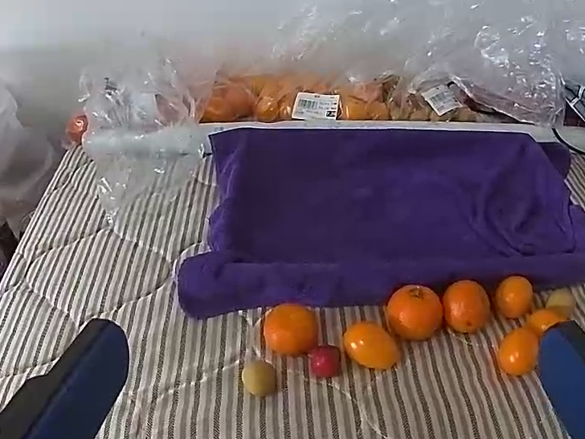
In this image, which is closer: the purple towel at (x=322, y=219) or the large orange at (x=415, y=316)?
large orange
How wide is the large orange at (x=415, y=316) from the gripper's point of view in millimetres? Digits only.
42
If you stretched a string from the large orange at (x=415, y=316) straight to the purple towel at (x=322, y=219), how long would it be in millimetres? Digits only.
152
